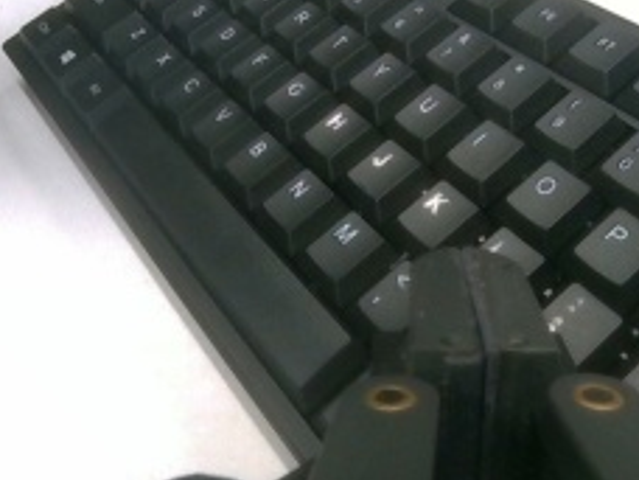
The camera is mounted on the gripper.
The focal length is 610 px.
By my estimate, pixel [253, 324] is 133 millimetres from the camera.
Ranking pixel [93, 7] and pixel [362, 122] by depth, the farther comes out as pixel [93, 7].
The keys near [486, 88] lie at roughly 145 millimetres from the camera.
The distance between the lens and pixel [77, 470] is 145 millimetres.
The z-distance from the camera to pixel [615, 7] is 169 millimetres.
